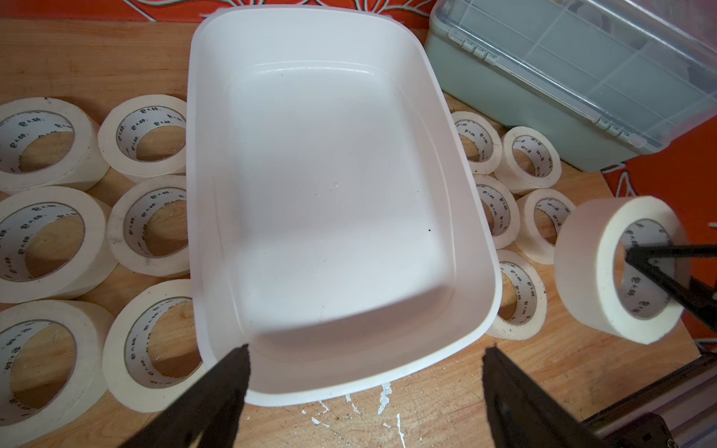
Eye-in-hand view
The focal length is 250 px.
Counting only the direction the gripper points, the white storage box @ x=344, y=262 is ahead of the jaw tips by 8.8 in.
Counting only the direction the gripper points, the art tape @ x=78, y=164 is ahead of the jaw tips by 8.9 in.
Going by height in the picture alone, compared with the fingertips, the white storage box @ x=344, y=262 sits higher.
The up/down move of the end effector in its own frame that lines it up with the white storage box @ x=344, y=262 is 4.8 in down.
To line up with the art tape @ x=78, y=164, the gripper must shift left.
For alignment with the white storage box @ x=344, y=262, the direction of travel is left.
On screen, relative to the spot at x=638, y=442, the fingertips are higher.
